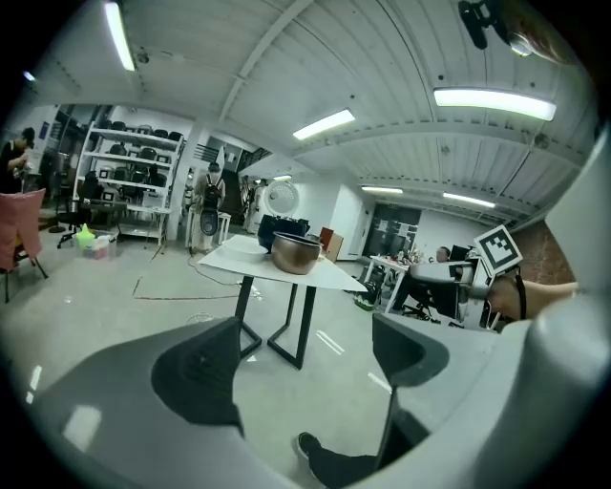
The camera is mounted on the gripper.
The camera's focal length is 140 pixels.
Point to a pot, then give the depth in feet.

[296, 251], 1.8 ft

Looking at this photo, what's the depth of the spot at [276, 321]?

4.2 ft

